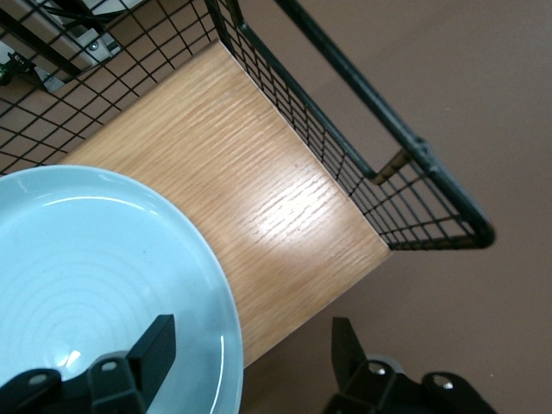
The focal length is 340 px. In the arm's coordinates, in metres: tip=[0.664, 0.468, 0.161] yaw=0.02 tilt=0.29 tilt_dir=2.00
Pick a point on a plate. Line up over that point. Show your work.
Plate: pixel (100, 256)
Where the gripper would land: (257, 328)
Offset right in the image ≈ -0.082 m
Offset up in the image ≈ 0.037 m
Image right, in the arm's axes = (cos(yaw), sin(yaw)) = (cos(0.02), sin(0.02)) = (1.000, 0.020)
Image up, in the arm's axes = (-sin(yaw), cos(yaw)) = (-0.020, 1.000)
Move = offset right × image right + offset up × image up = -0.082 × (1.000, 0.020) + 0.037 × (-0.020, 1.000) = (-0.083, 0.035) m
Goal = tip + move = (0.664, 0.468) + (-0.083, 0.035) = (0.581, 0.503) m
Distance to move = √((-0.083)² + 0.035²) = 0.090 m
Already lined up (within 0.02 m)? 0.090 ≥ 0.02, so no
